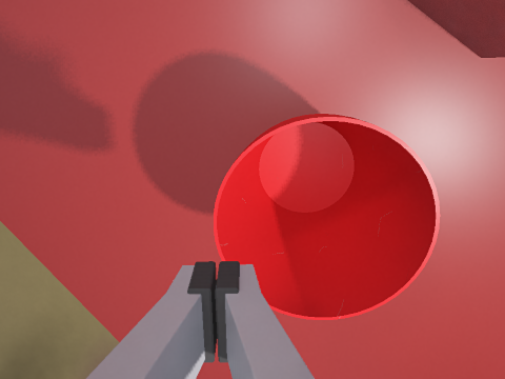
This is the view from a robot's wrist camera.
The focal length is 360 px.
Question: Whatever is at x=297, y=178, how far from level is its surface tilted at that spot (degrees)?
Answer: 0 degrees.

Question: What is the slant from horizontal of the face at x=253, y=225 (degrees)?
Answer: 80 degrees.

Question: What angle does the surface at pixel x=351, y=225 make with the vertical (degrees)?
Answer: 11 degrees.

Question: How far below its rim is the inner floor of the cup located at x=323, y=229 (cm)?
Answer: 9.2cm.

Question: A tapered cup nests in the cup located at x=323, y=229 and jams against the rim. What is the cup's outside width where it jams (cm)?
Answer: 9.3cm.

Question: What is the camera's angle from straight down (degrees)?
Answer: 20 degrees.

